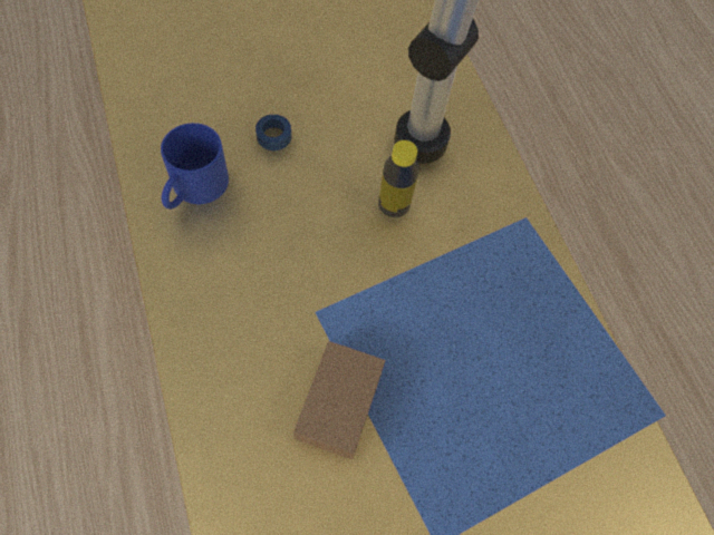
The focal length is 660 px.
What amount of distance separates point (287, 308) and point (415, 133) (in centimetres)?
30.5

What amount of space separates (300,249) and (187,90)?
318 millimetres

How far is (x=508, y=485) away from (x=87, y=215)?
125.9cm

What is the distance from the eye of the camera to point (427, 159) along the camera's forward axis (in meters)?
0.94

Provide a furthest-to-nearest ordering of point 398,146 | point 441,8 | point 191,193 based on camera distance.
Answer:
1. point 191,193
2. point 398,146
3. point 441,8

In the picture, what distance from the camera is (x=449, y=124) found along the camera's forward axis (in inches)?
37.40

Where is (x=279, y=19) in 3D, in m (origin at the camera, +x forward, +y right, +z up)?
(1.065, -0.125, 0.401)

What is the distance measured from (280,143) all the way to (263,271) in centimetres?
19.7

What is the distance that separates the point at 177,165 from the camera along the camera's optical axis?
0.92 metres

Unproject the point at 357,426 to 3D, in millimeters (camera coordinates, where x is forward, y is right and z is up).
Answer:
(745, 1, -179)

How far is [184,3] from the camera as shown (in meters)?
1.07

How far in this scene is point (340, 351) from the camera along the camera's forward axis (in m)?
0.78

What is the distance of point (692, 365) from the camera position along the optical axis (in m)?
1.54

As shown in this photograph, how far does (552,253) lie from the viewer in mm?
901

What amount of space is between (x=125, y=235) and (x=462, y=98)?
95.2cm

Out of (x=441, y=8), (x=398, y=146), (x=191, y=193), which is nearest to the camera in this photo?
(x=441, y=8)

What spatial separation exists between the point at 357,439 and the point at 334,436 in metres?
0.03

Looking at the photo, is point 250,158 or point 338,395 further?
point 250,158

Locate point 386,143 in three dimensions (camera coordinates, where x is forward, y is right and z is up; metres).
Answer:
(0.968, 0.043, 0.183)

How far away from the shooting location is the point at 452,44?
2.505 feet

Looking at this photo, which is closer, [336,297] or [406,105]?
[336,297]

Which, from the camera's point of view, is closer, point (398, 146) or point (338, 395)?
point (338, 395)

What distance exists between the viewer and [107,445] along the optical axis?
4.542 feet
